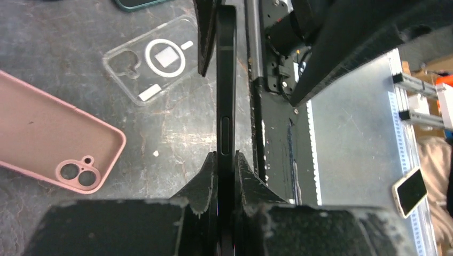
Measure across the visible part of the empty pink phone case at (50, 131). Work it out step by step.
Real span ~ 7.8 cm
Opposite edges: (29, 176), (65, 102)
Apparent span = sqrt((65 - 29)**2 + (176 - 102)**2) = 82 px
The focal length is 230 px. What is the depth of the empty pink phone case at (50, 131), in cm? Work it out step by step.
Distance = focal length * real span / apparent span = 230 * 7.8 / 82 = 21.9 cm
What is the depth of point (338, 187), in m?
0.455
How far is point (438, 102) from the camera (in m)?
0.788
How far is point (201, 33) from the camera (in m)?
0.116
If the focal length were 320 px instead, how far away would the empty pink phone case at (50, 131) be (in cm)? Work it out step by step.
Distance = focal length * real span / apparent span = 320 * 7.8 / 82 = 30.4 cm
